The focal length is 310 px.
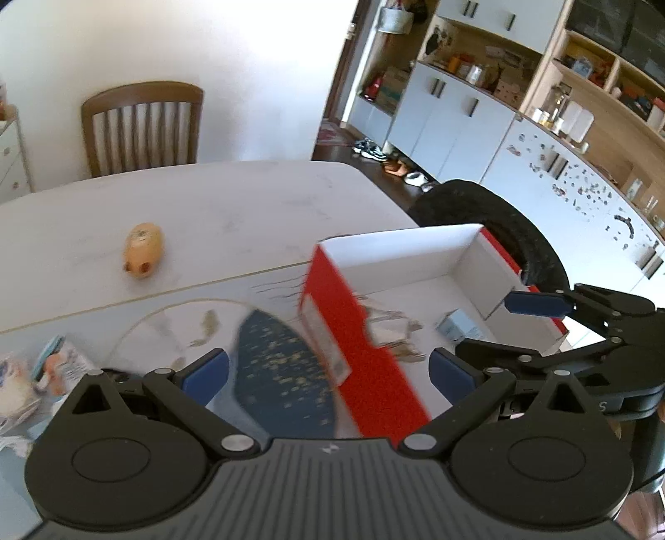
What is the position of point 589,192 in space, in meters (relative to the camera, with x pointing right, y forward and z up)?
(1.437, 1.229, 0.467)

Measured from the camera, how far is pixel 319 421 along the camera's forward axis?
282 mm

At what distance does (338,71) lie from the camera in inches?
102.73

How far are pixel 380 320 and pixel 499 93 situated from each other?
221.1 cm

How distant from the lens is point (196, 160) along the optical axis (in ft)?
3.451

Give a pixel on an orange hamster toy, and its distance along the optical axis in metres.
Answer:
[144,249], 0.315 metres

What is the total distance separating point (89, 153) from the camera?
0.787 metres

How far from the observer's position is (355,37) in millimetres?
2335

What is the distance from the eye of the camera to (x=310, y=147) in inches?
53.74

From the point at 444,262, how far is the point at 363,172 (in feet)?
6.898

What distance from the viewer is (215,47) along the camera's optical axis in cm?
81.3

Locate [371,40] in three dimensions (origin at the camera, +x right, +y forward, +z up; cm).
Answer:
(38.5, 226.4, 220.5)

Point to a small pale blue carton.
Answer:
(457,326)

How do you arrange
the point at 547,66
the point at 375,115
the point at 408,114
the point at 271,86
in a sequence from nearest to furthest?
the point at 271,86 < the point at 547,66 < the point at 408,114 < the point at 375,115

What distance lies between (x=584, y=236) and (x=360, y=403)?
179.2 centimetres

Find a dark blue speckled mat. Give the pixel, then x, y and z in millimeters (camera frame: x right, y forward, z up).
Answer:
(283,374), at (-49, 309, -101)

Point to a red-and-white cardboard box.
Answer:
(399, 249)

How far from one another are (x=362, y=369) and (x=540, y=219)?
6.044ft

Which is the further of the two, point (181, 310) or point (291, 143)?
point (291, 143)

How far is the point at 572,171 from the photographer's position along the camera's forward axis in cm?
128.9

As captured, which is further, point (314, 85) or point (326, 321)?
point (314, 85)

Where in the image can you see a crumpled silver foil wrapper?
[395,332]
